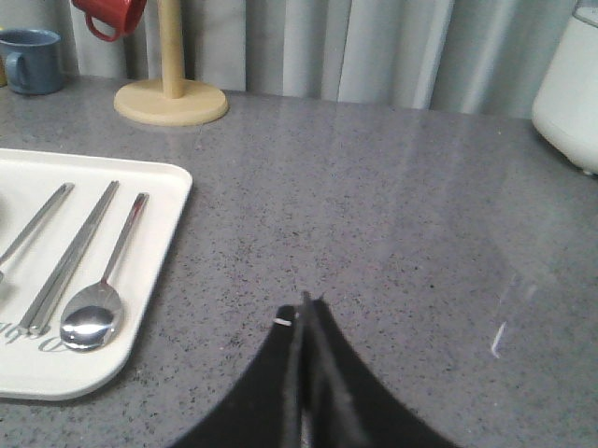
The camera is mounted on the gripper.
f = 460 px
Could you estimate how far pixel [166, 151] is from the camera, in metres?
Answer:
0.53 m
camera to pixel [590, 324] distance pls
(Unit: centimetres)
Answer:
36 cm
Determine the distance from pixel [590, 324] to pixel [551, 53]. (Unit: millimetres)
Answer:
475 mm
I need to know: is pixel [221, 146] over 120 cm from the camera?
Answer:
No
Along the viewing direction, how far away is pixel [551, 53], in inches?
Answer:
27 in
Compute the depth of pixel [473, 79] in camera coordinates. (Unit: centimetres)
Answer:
71 cm
